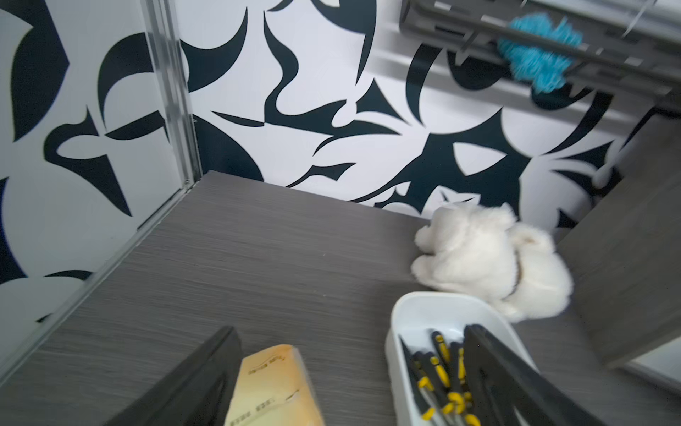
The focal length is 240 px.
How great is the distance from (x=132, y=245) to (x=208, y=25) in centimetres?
35.1

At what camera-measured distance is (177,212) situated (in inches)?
16.40

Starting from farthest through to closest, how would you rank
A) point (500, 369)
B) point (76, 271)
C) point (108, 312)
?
point (76, 271), point (108, 312), point (500, 369)

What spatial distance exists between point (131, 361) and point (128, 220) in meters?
0.241

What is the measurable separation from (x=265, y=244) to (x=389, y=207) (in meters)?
0.303

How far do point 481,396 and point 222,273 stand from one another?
0.349 metres

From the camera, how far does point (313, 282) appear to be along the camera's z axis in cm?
36.8

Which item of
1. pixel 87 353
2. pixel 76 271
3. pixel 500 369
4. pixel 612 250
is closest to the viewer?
pixel 500 369

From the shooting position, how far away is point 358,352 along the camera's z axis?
1.010 feet

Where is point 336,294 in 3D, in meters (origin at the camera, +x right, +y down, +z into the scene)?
(-0.015, 0.128, 0.362)

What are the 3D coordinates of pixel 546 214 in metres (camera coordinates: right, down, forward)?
(0.492, 0.022, 0.586)

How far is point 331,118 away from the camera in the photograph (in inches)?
17.93

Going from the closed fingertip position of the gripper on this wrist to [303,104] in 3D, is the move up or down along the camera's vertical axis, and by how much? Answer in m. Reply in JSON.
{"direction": "up", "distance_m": 0.226}

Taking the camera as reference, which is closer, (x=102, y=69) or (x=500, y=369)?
(x=500, y=369)

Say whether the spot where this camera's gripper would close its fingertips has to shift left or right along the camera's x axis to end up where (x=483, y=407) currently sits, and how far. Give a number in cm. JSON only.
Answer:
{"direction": "right", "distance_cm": 4.7}

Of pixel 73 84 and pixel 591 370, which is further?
pixel 591 370

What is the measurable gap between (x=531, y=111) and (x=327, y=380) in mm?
545

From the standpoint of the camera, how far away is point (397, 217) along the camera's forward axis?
0.546 meters

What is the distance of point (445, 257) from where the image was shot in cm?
34.2

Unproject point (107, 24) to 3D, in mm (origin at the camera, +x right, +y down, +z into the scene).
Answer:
(-320, -226, 316)

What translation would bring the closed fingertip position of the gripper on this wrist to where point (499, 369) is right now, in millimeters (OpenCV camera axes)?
(47, -3, -22)

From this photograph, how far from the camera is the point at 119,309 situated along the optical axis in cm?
28.3

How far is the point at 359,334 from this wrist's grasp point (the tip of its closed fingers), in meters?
0.258

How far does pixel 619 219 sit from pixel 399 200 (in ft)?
1.337

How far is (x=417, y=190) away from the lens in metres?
0.547

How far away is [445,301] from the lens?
1.058ft
